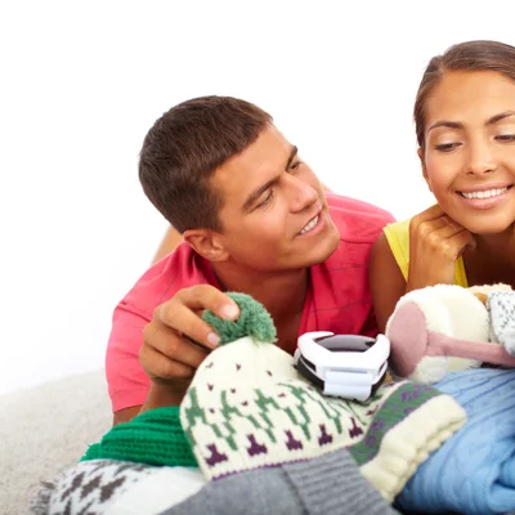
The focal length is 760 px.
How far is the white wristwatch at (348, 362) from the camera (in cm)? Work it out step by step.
Opposite edges: (294, 357), (389, 357)
Real size ≈ 7.2 cm
Size in pixels = 389 - 294 = 95 px
Distance from the camera = focal length × real size / size in pixels = 760 × 7.2 / 95 = 57.6 cm
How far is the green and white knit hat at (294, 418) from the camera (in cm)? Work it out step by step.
Opposite edges: (204, 313), (453, 434)
Real size ≈ 18.8 cm
Size in pixels = √((453 - 204)² + (434 - 313)²) = 277 px
Distance from the camera = focal length × real size / size in pixels = 760 × 18.8 / 277 = 51.6 cm
